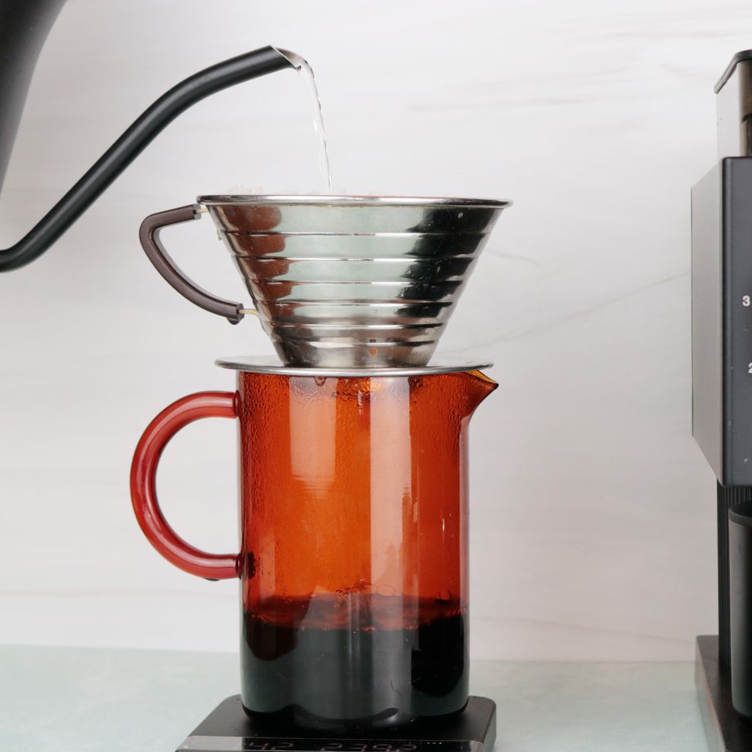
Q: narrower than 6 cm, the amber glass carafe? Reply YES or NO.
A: NO
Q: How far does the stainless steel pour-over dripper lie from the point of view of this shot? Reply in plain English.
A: Relative to the camera, the stainless steel pour-over dripper sits at a depth of 59.8 cm.
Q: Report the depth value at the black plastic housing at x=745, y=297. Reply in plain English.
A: The estimated depth of the black plastic housing at x=745, y=297 from the camera is 57.0 cm.
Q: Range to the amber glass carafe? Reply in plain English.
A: The amber glass carafe lies at roughly 62.6 cm from the camera.
